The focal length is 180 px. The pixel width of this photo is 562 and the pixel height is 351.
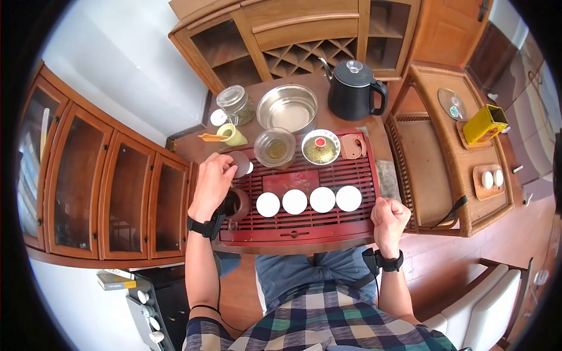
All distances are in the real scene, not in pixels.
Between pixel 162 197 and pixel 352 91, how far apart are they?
1.413 metres

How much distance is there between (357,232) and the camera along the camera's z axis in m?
0.388

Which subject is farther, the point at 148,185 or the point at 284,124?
the point at 148,185

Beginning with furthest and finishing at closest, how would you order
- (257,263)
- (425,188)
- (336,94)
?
(425,188) > (257,263) > (336,94)

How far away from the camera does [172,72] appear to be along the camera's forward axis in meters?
0.833

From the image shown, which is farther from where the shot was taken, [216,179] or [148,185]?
[148,185]

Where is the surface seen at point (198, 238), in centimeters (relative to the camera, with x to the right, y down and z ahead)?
(-18.0, 12.5, 29.4)

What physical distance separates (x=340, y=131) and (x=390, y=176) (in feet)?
0.581

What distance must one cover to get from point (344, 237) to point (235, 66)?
4.910 feet

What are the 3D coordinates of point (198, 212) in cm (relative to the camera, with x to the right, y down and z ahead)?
(-17.9, 7.4, 30.4)

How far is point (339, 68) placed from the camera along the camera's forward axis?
40.3cm

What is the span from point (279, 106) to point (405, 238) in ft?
3.461

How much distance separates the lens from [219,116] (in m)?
0.568

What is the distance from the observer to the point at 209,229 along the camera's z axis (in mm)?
312

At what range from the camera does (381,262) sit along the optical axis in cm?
32.6

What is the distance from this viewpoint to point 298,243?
39.9 cm

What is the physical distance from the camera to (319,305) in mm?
327

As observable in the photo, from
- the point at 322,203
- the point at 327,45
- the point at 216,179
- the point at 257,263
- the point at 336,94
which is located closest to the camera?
the point at 216,179

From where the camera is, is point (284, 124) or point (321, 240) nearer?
point (321, 240)

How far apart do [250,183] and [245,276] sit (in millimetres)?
893

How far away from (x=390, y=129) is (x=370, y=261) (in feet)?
2.786

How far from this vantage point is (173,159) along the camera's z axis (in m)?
1.000

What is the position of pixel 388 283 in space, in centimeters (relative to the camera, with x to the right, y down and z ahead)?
(21.8, 25.0, 31.0)
